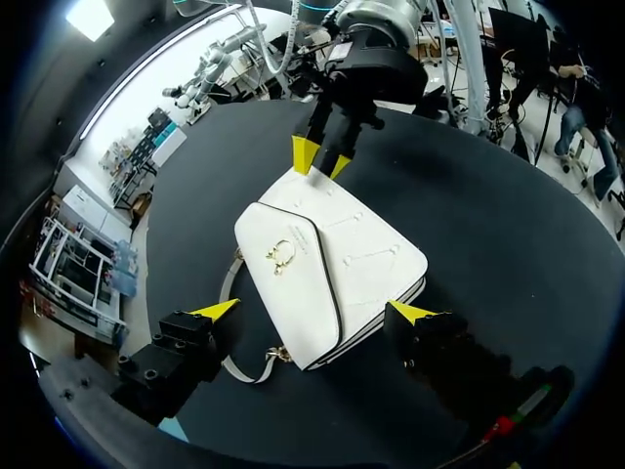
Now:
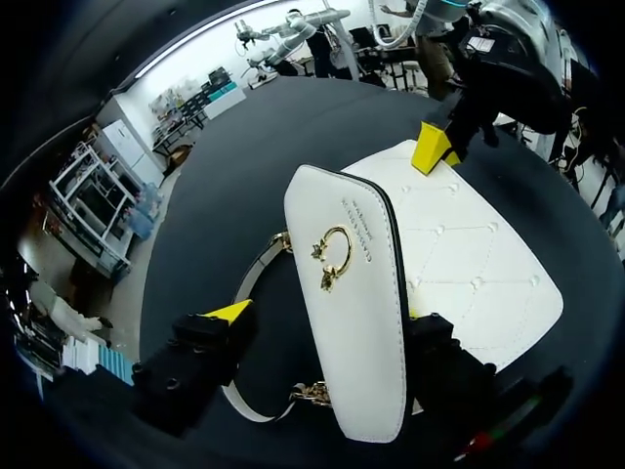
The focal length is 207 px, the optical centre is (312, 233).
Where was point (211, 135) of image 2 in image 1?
[165, 184]
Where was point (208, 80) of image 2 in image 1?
[149, 124]
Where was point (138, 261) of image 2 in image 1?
[133, 319]
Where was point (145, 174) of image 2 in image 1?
[113, 233]
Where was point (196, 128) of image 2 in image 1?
[149, 174]
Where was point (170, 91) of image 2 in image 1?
[115, 144]
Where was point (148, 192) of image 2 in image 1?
[122, 250]
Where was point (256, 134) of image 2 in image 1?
[202, 177]
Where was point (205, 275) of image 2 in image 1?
[194, 306]
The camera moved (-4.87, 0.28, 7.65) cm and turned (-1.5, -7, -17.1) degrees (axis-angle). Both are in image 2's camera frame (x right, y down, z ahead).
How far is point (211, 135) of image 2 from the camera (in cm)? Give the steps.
Match in image 1: (165, 184)
Lens distortion: too large to triangulate
Depth ≈ 80.2 cm
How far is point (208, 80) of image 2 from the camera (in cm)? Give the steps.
Match in image 1: (149, 124)
Lens distortion: too large to triangulate
Depth ≈ 347.4 cm
